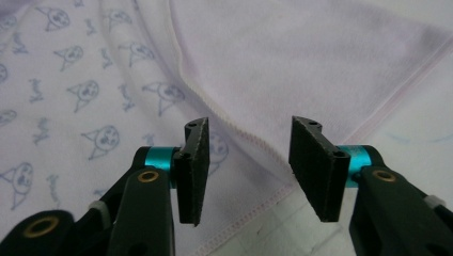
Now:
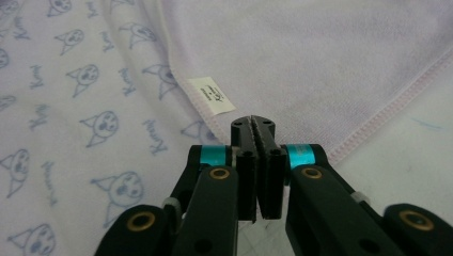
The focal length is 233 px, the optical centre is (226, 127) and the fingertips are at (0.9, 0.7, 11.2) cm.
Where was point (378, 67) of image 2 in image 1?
[357, 86]
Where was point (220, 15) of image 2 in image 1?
[214, 36]
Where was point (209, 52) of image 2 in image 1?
[205, 71]
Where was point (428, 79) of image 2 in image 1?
[400, 98]
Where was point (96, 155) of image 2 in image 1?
[98, 167]
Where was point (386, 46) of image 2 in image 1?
[363, 67]
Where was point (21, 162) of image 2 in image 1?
[24, 175]
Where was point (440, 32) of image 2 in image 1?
[408, 55]
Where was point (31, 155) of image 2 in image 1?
[35, 168]
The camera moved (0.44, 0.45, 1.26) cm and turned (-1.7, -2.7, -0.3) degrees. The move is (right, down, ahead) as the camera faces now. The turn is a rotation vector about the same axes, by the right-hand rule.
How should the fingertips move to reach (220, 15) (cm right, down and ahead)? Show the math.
Match in image 1: (214, 36)
Lens distortion: small
With the camera's turn undone = (214, 36) rotated by (1.7, 2.7, 0.3) degrees = (225, 28)
Disparity in y = 28 − 15 = 13 px
Pixels from centre = 28 − 127 = -99 px
Depth = (focal length × move down − pixels from centre × move ahead) / disparity = (233 × 0.45 − (-99) × 1.26) / 13 = (104.85 − (-124.74)) / 13 = 229.59 / 13 = 17.7 cm
Right of the camera = (x − centre x) × depth / focal length = (220 − 226) × 17.7 / 233 = -0.5 cm
Down from the camera = (y − centre y) × depth / focal length = (15 − 127) × 17.7 / 233 = -8.5 cm
From the fingertips = (right, down, depth) − fingertips = (-0.5, -8.5, 17.7) − (0.9, 0.7, 11.2) = (-1.4, -9.2, 6.5) cm
Between the fingers? no
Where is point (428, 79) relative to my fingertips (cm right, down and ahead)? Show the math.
Match in image 1: (400, 98)
Lens distortion: small
With the camera's turn undone = (400, 98) rotated by (1.7, 2.7, 0.3) degrees = (419, 91)
Disparity in y = 91 − 79 = 12 px
Pixels from centre = 91 − 127 = -36 px
Depth = (focal length × move down − pixels from centre × move ahead) / disparity = (233 × 0.45 − (-36) × 1.26) / 12 = (104.85 − (-45.36)) / 12 = 150.21 / 12 = 12.5 cm
Right of the camera ≈ 11.0 cm
Down from the camera ≈ -2.6 cm
From the fingertips = (right, down, depth) − fingertips = (11.0, -2.6, 12.5) − (0.9, 0.7, 11.2) = (10.1, -3.3, 1.3) cm
Between the fingers? no
